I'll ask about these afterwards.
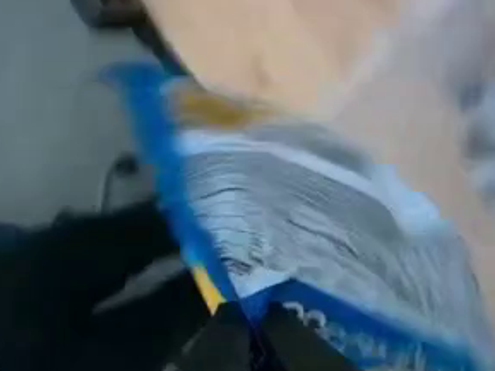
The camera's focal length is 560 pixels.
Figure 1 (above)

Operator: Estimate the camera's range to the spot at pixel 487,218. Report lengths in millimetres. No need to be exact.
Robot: The camera is separated from the spot at pixel 487,218 by 358 mm.
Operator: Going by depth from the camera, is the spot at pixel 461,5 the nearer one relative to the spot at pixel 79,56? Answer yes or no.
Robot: Yes.
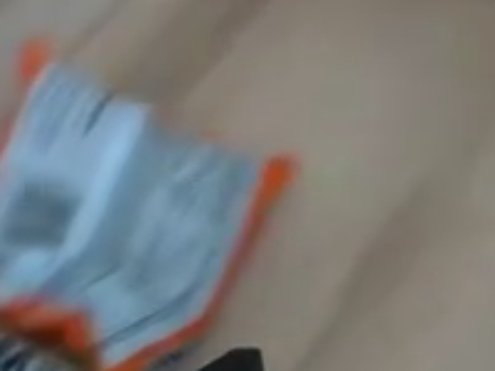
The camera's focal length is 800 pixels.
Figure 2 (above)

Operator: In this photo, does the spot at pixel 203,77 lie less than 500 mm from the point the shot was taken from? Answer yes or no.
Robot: Yes.
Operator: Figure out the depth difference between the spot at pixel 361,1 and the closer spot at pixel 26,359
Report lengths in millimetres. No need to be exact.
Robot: With the spot at pixel 26,359 set to zero depth, the spot at pixel 361,1 sits at 98 mm.
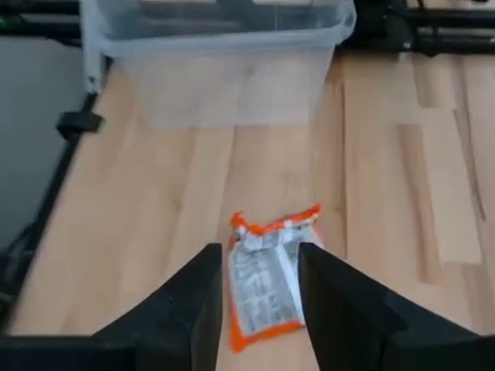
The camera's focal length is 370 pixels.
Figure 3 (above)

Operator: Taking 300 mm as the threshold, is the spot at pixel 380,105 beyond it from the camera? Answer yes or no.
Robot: Yes.
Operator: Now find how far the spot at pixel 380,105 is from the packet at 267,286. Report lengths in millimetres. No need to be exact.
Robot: In the real scene, the packet at 267,286 and the spot at pixel 380,105 are separated by 285 mm, point to point.
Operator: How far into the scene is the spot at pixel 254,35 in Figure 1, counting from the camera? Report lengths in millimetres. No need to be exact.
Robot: The depth of the spot at pixel 254,35 in Figure 1 is 432 mm.
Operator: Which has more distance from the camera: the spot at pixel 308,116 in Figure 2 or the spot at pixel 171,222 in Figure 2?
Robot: In terms of distance to the camera, between the spot at pixel 171,222 in Figure 2 and the spot at pixel 308,116 in Figure 2 the larger belongs to the spot at pixel 308,116 in Figure 2.
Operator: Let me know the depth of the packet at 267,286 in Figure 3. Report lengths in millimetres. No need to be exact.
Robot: Judging by eye, the packet at 267,286 in Figure 3 is 346 mm from the camera.
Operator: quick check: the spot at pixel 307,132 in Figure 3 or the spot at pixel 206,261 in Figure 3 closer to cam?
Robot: Between the spot at pixel 307,132 in Figure 3 and the spot at pixel 206,261 in Figure 3, the one more in the foreground is the spot at pixel 206,261 in Figure 3.
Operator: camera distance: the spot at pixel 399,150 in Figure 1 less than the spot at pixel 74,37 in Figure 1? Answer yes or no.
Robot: Yes.
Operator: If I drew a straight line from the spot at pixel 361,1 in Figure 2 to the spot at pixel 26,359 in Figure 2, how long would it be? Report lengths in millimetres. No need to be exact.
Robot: Straight-line distance, the spot at pixel 361,1 in Figure 2 to the spot at pixel 26,359 in Figure 2: 230 mm.
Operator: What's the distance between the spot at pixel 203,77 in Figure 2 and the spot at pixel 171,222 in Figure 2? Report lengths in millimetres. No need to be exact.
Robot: The spot at pixel 203,77 in Figure 2 and the spot at pixel 171,222 in Figure 2 are 86 mm apart.
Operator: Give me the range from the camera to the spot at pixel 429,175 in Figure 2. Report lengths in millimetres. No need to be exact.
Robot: The image puts the spot at pixel 429,175 in Figure 2 at a depth of 380 mm.
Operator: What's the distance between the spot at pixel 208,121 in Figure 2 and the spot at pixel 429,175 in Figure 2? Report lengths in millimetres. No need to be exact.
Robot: The spot at pixel 208,121 in Figure 2 and the spot at pixel 429,175 in Figure 2 are 107 mm apart.
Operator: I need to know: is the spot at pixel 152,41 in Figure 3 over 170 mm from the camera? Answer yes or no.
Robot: Yes.
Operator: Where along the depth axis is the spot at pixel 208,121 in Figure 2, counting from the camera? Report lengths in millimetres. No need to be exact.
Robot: The camera's distance to the spot at pixel 208,121 in Figure 2 comes out to 378 mm.
